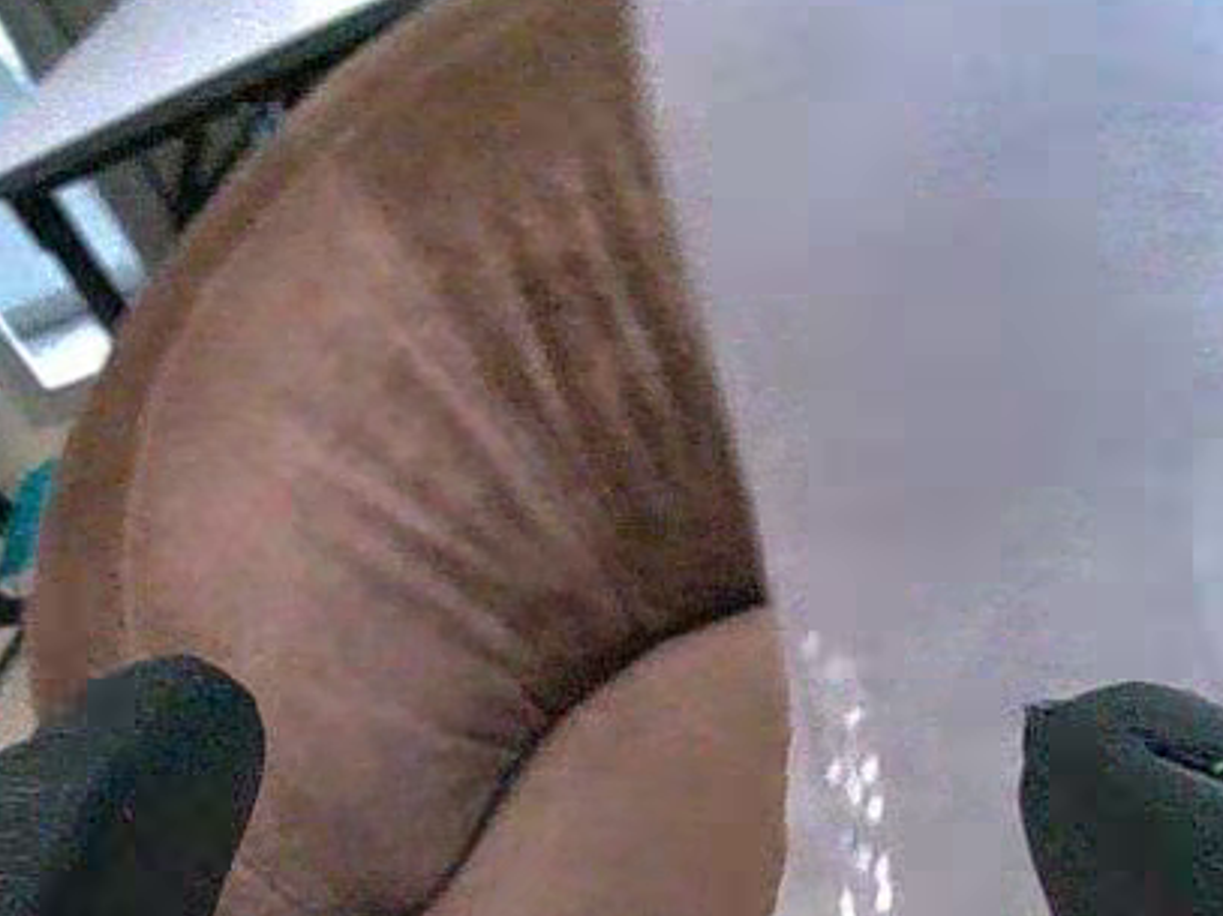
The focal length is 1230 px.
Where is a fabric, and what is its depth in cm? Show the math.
Position in the image: (395, 467)
Edge pixels: (204, 217), (620, 664)
Size in the image = sqrt((620 - 204)**2 + (664 - 217)**2) = 611 px
True size ~ 35.9 cm
Distance = focal length * true size / size in the image = 1230 * 35.9 / 611 = 72.3 cm
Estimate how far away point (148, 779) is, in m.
0.08
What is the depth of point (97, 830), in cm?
7.1
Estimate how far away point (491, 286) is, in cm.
66.9
